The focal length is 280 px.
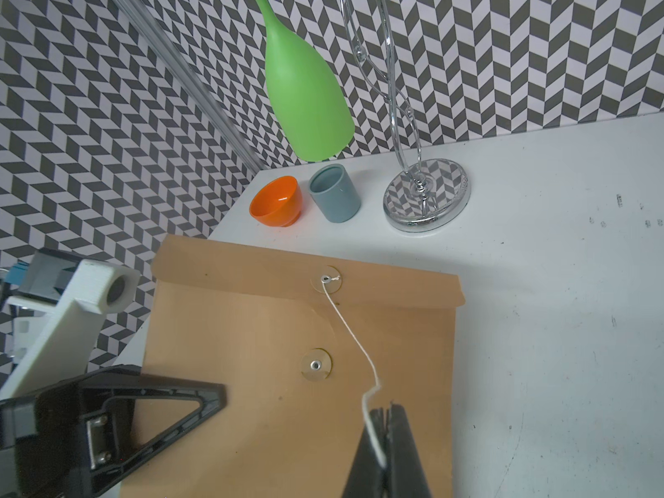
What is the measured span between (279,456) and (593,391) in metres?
0.271

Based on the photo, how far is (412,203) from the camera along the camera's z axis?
0.432 metres

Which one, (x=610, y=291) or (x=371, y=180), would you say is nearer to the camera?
(x=610, y=291)

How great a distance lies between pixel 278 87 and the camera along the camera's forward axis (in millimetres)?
288

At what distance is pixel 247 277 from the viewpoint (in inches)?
8.88

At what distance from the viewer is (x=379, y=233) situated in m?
0.455

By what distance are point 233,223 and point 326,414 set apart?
1.932 feet

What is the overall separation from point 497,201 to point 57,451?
0.487m

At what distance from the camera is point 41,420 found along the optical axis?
17.3 centimetres

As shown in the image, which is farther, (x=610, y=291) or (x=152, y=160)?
(x=152, y=160)

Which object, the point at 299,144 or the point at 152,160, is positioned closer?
the point at 299,144

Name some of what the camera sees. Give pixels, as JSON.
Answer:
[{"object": "thin pale string", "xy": [350, 332]}]

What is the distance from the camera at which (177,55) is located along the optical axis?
0.692 m

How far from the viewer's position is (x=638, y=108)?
1.170ft

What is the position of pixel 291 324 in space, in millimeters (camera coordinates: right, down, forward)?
(-30, 56, 222)

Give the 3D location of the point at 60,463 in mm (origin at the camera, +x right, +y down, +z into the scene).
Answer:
(-158, 118, 180)

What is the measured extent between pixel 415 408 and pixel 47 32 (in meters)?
0.780

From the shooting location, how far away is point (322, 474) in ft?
0.672
